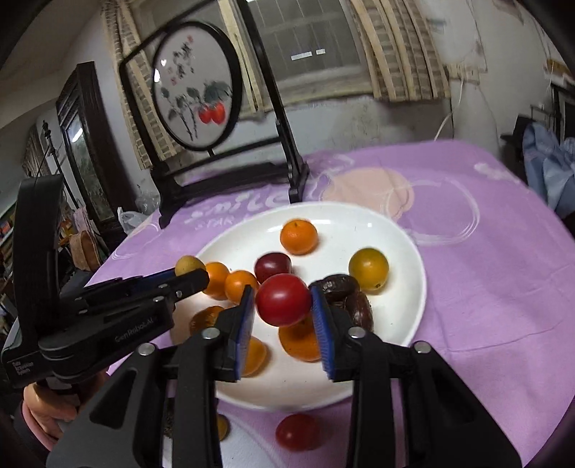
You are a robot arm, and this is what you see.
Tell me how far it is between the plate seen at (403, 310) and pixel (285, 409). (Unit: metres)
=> approximately 0.12 meters
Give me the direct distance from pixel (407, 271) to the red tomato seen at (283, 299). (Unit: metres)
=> approximately 0.13 meters
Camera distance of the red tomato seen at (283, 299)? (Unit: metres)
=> approximately 0.11 meters
